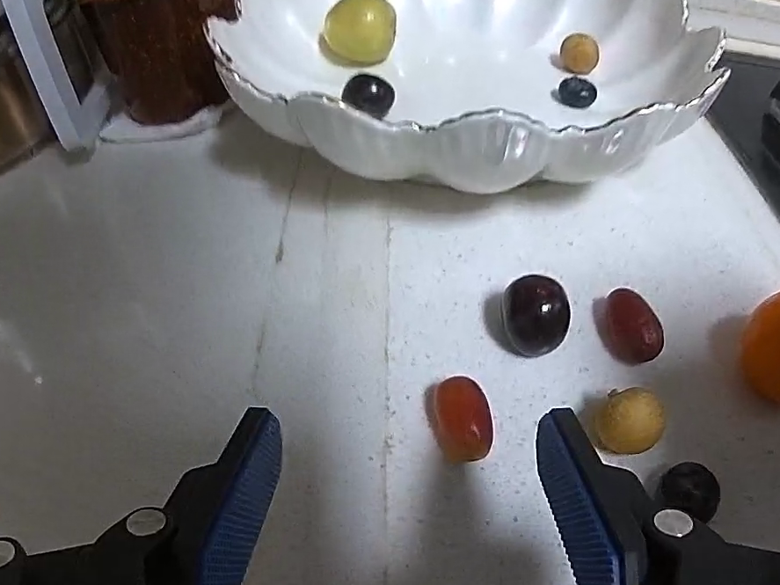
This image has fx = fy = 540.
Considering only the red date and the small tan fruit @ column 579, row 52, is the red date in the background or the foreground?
the foreground
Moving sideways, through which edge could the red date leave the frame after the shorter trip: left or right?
right
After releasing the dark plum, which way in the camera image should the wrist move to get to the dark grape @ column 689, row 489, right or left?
right
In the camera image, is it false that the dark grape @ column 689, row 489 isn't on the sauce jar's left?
no
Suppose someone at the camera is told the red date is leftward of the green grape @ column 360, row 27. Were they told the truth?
no
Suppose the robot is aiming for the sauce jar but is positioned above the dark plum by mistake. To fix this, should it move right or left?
left
